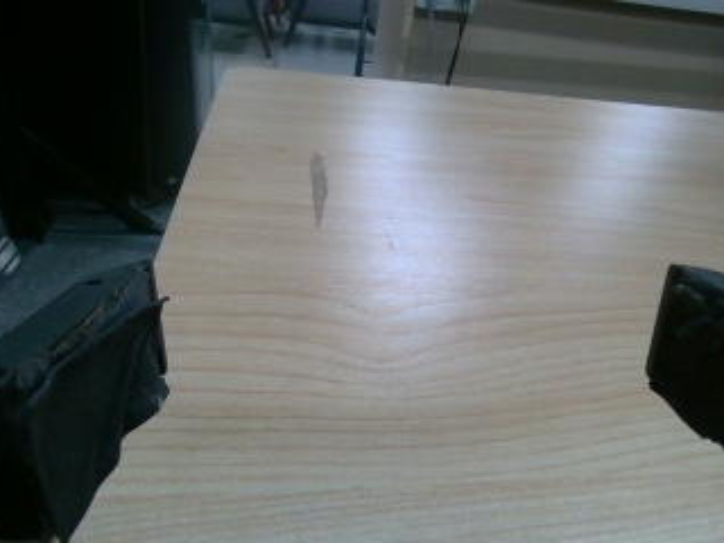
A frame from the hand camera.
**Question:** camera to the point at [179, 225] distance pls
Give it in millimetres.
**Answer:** 230mm

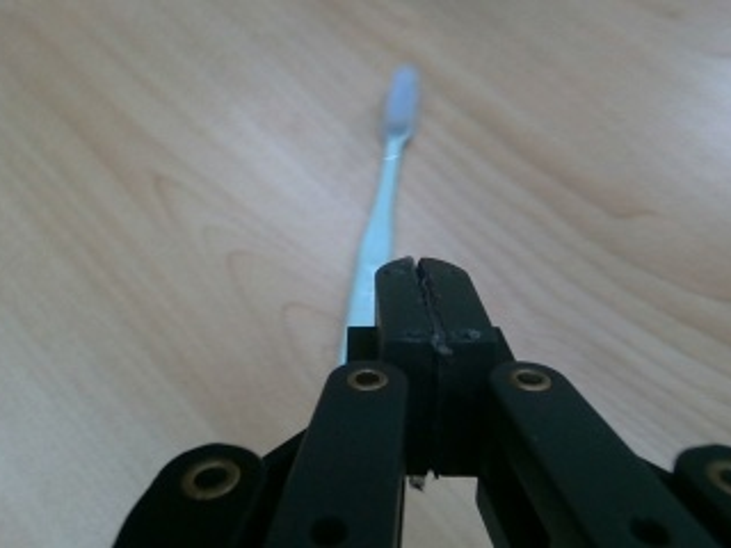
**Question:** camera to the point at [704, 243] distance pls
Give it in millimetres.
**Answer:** 191mm

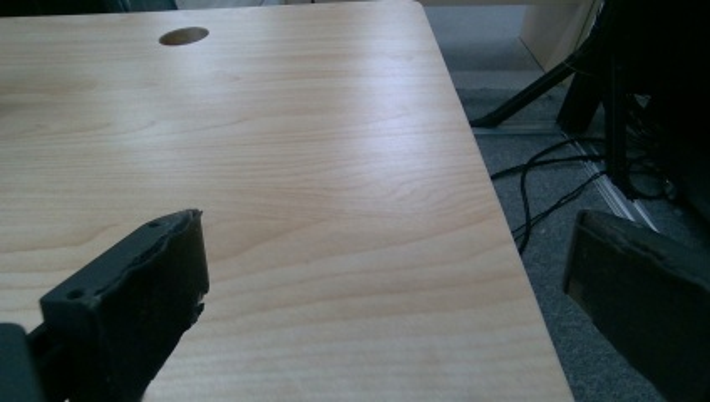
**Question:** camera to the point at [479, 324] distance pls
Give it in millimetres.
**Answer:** 140mm

